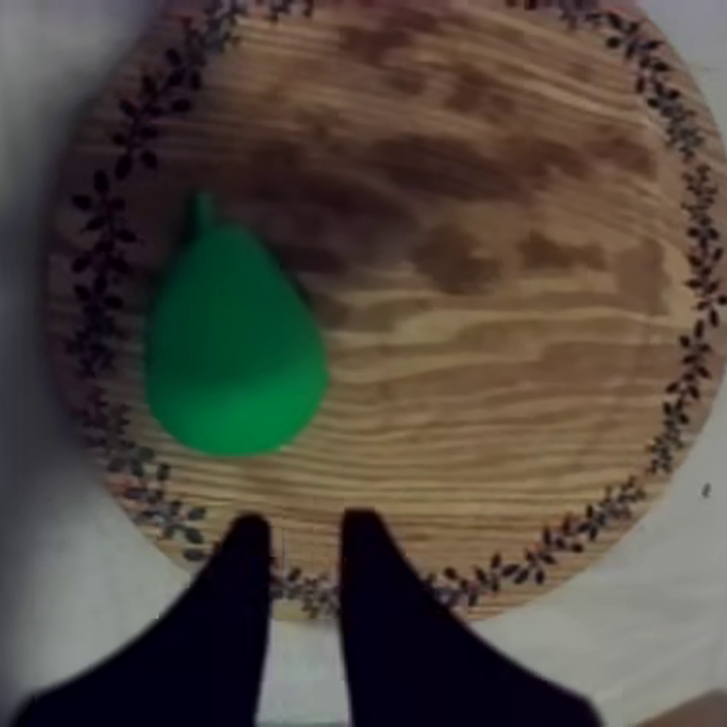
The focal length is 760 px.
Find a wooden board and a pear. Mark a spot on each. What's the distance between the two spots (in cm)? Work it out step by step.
Wooden board: pixel (515, 290), depth ≈ 30.5 cm
Pear: pixel (231, 348), depth ≈ 23.7 cm
Offset in the image plane ≈ 11.0 cm
Depth offset = 30.5 - 23.7 = 6.8 cm
Total distance = √(offset in the image plane² + depth offset²) = √(11.0² + 6.8²) = 12.9 cm
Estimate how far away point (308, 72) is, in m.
0.263
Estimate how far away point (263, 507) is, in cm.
30.0
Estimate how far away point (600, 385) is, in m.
0.323
